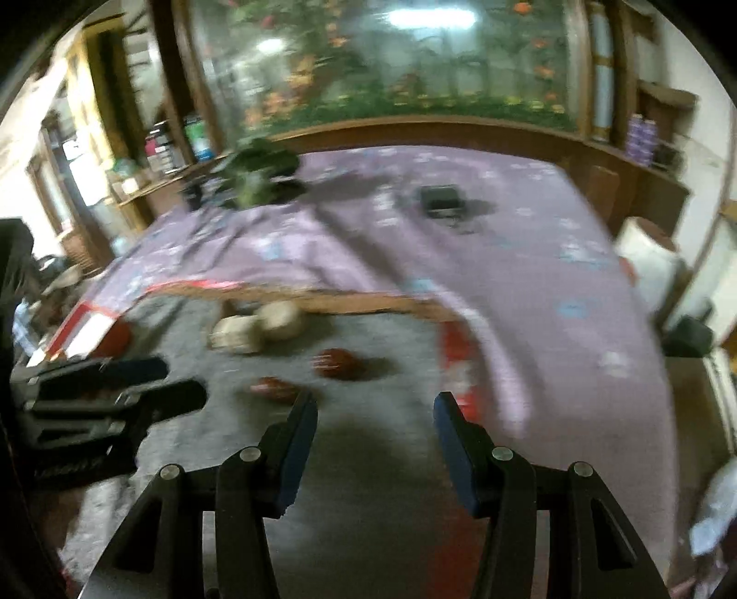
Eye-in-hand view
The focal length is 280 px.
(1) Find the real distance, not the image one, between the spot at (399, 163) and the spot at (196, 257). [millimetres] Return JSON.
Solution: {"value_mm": 368}
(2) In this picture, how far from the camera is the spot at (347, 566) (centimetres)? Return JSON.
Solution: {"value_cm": 10.2}
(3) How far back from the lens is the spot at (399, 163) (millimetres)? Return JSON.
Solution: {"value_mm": 443}
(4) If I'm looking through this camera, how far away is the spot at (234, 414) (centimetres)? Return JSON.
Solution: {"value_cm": 16.8}
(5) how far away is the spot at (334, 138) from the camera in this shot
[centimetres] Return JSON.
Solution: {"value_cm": 106.3}
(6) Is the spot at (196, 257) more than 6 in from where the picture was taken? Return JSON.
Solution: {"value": true}
